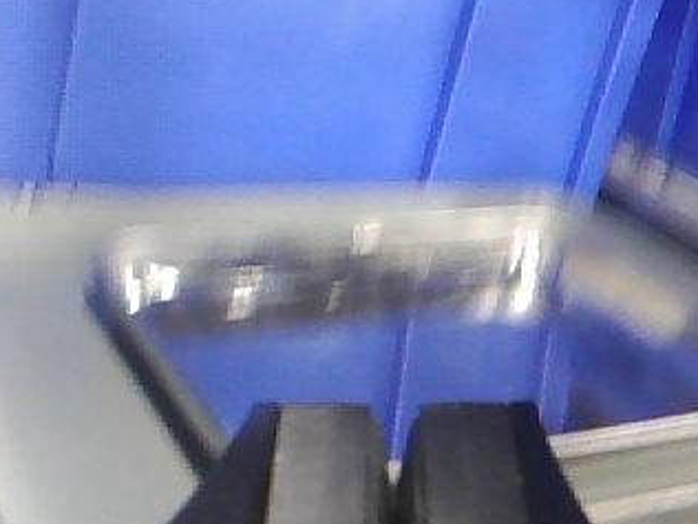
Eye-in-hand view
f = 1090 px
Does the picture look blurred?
Yes, it's blurry.

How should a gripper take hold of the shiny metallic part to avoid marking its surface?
Grip it gently and avoid dragging the jaws across its polished surface.

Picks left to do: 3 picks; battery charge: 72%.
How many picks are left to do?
3 picks

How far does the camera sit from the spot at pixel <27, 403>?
roughly 12.7 in

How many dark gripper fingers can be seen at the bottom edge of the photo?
There are two gripper fingers.

